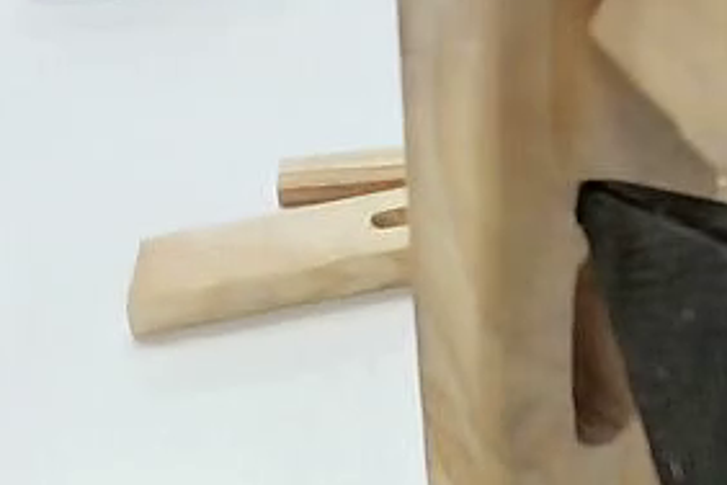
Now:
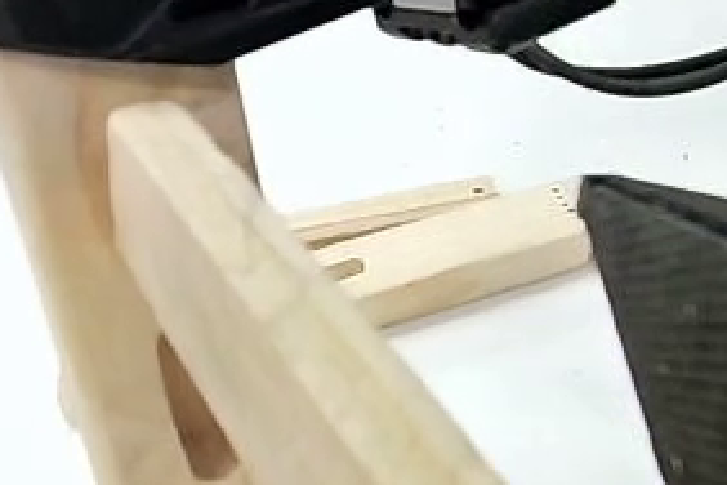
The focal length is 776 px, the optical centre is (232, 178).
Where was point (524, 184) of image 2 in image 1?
hidden
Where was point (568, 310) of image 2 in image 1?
hidden
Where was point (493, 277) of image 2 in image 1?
hidden
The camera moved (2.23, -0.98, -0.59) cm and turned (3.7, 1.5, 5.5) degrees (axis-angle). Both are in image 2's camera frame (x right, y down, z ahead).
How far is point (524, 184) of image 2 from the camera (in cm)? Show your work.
In image 1: hidden, so can't triangulate
Depth by eye ≈ 37.8 cm
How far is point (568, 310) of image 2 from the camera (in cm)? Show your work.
In image 1: hidden, so can't triangulate
Depth by eye ≈ 30.8 cm
